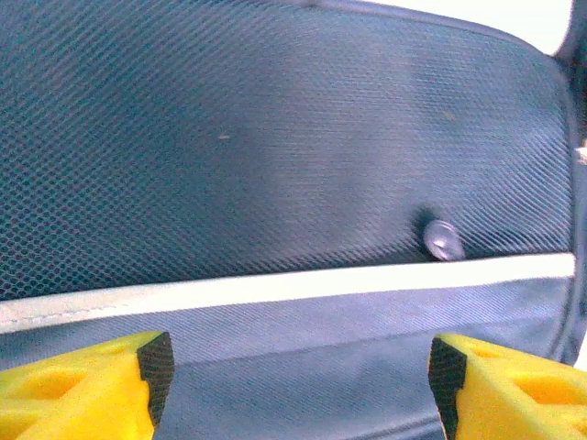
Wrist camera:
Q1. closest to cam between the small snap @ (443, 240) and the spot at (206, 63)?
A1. the spot at (206, 63)

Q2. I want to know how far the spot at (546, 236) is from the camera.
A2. 16 centimeters

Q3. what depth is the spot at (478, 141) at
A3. 15 centimeters

